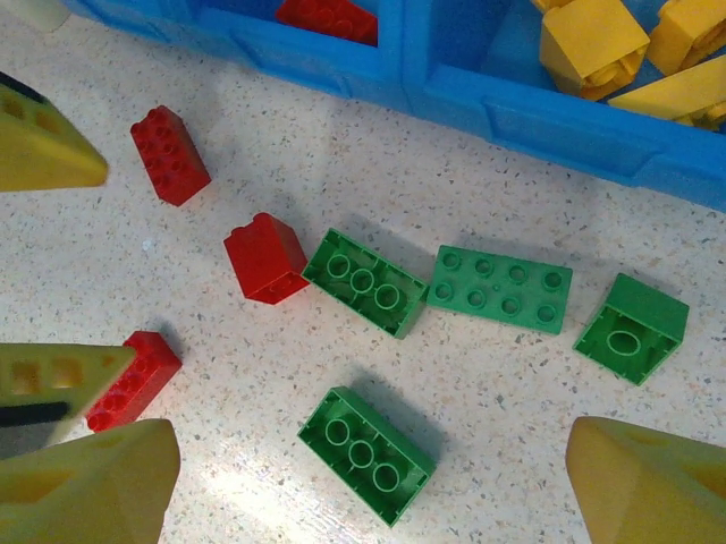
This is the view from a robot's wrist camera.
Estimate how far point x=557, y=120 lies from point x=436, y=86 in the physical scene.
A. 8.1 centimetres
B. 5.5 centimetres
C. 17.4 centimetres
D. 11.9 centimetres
B
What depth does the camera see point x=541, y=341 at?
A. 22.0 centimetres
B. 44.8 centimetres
A
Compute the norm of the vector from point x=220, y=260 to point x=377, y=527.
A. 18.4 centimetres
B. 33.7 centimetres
A
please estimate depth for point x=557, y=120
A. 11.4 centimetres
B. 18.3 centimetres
B
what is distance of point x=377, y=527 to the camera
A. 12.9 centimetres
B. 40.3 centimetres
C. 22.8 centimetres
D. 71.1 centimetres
C
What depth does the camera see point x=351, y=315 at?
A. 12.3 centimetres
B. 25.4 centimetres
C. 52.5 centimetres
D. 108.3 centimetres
B
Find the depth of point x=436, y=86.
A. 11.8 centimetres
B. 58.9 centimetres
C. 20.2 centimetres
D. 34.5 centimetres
C
